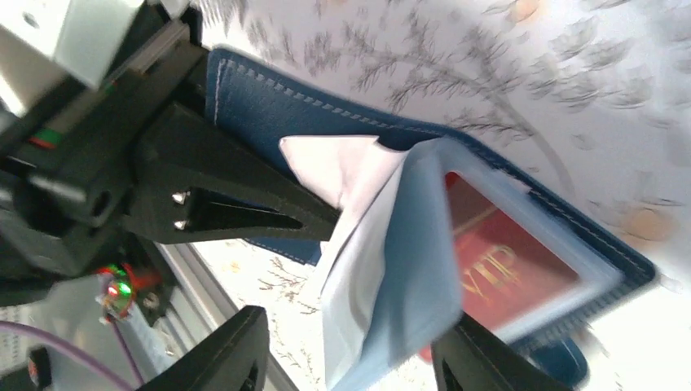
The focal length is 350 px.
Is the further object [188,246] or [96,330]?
[96,330]

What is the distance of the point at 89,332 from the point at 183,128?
51.6 centimetres

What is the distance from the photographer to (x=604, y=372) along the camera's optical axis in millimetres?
132

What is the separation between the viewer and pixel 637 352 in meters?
0.13

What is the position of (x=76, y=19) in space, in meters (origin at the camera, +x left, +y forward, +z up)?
(0.054, 0.069, 0.035)

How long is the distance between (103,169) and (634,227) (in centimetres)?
17.1

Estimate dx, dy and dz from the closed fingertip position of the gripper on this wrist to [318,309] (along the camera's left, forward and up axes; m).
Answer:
(0.020, 0.125, -0.036)

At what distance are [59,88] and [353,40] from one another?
0.441ft

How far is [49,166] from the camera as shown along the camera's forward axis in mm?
87

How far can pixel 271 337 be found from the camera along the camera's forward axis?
0.25m

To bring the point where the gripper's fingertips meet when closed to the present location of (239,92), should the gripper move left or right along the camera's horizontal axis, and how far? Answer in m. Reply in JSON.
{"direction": "left", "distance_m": 0.034}

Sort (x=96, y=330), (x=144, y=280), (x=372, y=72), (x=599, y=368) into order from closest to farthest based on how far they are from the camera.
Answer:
1. (x=599, y=368)
2. (x=372, y=72)
3. (x=144, y=280)
4. (x=96, y=330)

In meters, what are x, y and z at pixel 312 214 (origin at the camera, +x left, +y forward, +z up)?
(0.013, 0.132, -0.006)

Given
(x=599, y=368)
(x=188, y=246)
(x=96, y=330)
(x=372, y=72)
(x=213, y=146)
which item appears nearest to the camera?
(x=213, y=146)

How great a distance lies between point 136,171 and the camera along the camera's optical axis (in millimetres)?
107

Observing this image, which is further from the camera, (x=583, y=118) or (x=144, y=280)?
(x=144, y=280)

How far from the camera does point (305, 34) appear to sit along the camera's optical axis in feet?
0.68

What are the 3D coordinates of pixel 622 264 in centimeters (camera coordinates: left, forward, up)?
(-9.9, 12.4, -2.4)

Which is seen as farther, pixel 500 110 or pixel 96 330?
pixel 96 330

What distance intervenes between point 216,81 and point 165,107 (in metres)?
0.02

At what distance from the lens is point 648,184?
120mm

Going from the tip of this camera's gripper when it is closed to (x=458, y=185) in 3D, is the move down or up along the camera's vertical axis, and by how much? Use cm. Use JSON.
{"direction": "up", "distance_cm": 3.9}

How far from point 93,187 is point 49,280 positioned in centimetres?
29.0

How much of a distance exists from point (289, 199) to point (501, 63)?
0.341ft

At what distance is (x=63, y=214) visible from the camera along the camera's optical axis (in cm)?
9.6

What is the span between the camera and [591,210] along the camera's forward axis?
0.429 feet

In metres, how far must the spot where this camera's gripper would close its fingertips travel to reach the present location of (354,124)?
0.06
